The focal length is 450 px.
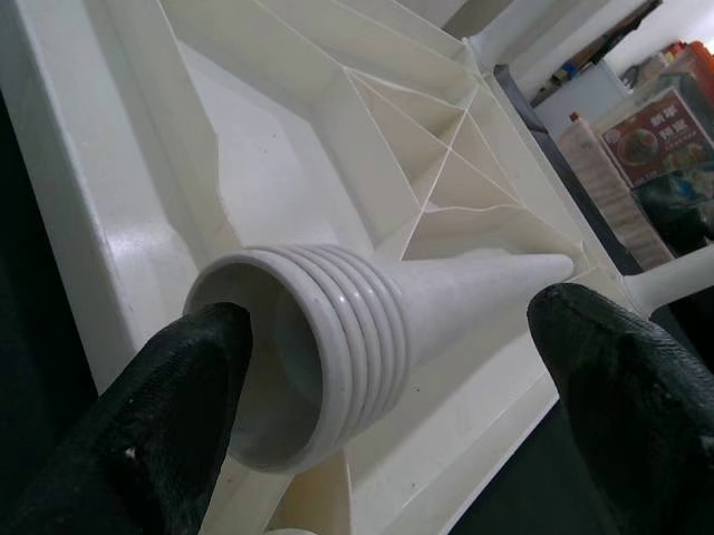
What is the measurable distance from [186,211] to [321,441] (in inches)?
3.54

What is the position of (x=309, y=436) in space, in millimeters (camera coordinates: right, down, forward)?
(-10, 37, 92)

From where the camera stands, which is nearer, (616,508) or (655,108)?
(616,508)

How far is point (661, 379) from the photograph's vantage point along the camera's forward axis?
6.2cm

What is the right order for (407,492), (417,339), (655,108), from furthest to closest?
(655,108)
(407,492)
(417,339)

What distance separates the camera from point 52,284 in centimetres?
12.7

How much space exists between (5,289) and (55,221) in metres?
0.02

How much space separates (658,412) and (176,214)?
0.13 m

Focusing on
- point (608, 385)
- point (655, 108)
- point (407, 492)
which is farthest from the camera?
point (655, 108)

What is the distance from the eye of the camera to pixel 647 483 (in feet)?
0.21

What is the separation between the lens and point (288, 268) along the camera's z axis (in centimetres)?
8.3

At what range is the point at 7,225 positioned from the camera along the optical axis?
0.417ft

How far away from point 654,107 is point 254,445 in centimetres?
105.1

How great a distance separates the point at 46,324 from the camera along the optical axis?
0.12 m

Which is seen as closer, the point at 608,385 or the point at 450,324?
the point at 608,385

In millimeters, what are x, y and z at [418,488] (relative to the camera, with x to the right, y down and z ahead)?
(22, 84, 163)

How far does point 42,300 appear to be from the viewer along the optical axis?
4.89 inches

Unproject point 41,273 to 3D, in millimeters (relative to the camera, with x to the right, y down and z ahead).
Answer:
(-90, 4, 127)

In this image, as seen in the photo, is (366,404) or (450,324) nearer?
(366,404)

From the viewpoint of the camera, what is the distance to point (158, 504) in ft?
0.20

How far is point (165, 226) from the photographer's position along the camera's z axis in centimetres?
13.4

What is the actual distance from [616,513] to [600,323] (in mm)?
31

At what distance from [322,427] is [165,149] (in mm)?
110
